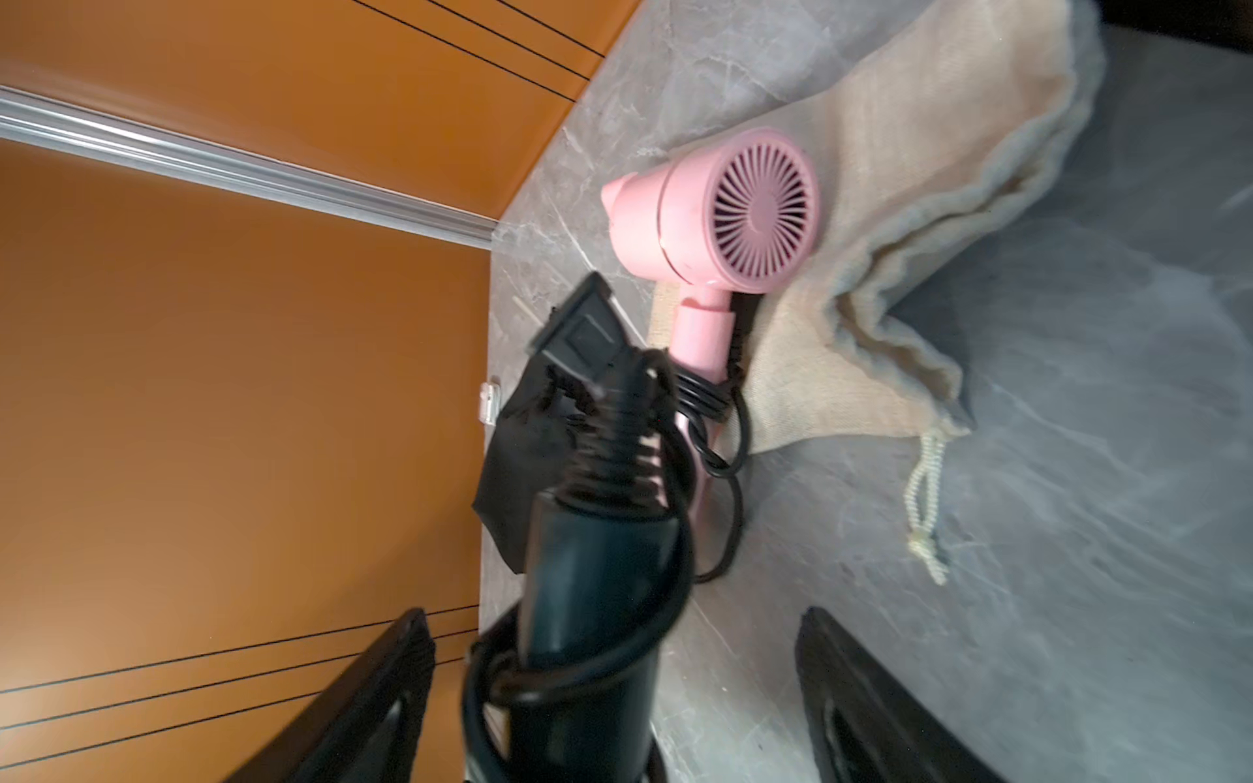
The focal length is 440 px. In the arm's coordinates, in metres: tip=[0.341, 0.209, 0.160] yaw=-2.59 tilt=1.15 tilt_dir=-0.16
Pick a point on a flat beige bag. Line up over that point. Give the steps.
Flat beige bag: pixel (883, 271)
Where the gripper would land: (615, 632)
Gap right in the image: about 0.018 m
Gap up in the image: about 0.091 m
Image right, in the arm's axes = (cos(yaw), sin(yaw)) = (cos(-2.59), sin(-2.59)) = (-0.852, -0.524)
Image up, in the arm's axes = (-sin(yaw), cos(yaw)) = (0.524, -0.852)
Move = gap right * image right + gap up * image up = 0.018 * (-0.852, -0.524) + 0.091 * (0.524, -0.852) = (0.032, -0.087) m
New position = tip + move = (0.341, 0.209) + (0.032, -0.087) = (0.373, 0.122) m
Length of the move = sqrt(0.032^2 + (-0.087)^2) = 0.093 m
Lined up before moving (within 0.02 m)? 0.093 >= 0.02, so no
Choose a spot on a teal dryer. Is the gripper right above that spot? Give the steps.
Teal dryer: pixel (596, 686)
Where the gripper would land: (615, 632)
Gap right in the image: about 0.006 m, after correcting for the viewing angle (in raw pixels, the point is left of the landing spot)
Gap up in the image: about -0.006 m
Image right, in the arm's axes = (cos(yaw), sin(yaw)) = (cos(-2.59), sin(-2.59)) = (-0.852, -0.524)
Image up, in the arm's axes = (-sin(yaw), cos(yaw)) = (0.524, -0.852)
Move = gap right * image right + gap up * image up = 0.006 * (-0.852, -0.524) + (-0.006) * (0.524, -0.852) = (-0.008, 0.002) m
New position = tip + move = (0.341, 0.209) + (-0.008, 0.002) = (0.333, 0.211) m
Length of the move = sqrt((-0.008)^2 + 0.002^2) = 0.008 m
Lined up (within 0.02 m)? 0.008 < 0.02, so yes
